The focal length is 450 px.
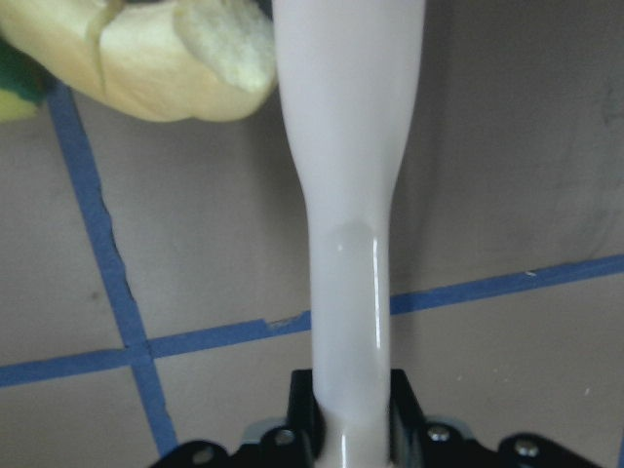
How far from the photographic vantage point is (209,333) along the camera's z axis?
193 millimetres

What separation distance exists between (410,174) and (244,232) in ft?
0.23

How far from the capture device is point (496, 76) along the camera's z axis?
173mm

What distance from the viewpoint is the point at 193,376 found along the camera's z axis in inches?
7.83

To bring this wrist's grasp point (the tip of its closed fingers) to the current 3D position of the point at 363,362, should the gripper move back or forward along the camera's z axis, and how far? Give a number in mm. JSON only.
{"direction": "back", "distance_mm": 29}

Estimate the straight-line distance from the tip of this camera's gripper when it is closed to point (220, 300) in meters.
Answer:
0.07

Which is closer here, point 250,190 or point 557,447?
point 557,447

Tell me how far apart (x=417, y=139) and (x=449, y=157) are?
0.052 feet

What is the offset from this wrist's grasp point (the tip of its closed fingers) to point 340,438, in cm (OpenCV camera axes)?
(-0.4, 0.2, -2.8)

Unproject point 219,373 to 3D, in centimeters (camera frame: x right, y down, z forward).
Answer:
(-4.1, 6.1, 20.1)

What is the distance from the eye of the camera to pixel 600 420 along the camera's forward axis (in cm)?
24.7

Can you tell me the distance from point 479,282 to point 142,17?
0.17 metres

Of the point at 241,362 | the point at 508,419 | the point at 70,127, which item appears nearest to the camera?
the point at 70,127

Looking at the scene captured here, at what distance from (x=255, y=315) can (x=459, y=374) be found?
0.347ft

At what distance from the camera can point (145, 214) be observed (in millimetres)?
171

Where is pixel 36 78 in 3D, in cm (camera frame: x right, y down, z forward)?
(-9.0, -5.2, 14.7)

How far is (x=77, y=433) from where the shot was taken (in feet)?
0.66

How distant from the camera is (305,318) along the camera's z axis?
19.7 centimetres

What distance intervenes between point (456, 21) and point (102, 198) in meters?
0.14

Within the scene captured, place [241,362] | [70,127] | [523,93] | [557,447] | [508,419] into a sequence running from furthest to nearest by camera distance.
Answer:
[508,419] → [241,362] → [523,93] → [70,127] → [557,447]

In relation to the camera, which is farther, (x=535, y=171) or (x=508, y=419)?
(x=508, y=419)

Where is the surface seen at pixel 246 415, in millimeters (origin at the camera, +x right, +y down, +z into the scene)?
(-31, 84, 210)

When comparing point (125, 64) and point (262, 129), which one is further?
point (262, 129)

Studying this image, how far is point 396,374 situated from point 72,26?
14.1cm

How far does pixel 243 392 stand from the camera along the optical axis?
0.675 feet

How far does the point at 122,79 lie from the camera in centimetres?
12.8

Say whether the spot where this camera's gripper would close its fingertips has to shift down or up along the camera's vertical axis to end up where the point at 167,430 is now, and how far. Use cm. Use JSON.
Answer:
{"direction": "down", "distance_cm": 3.1}
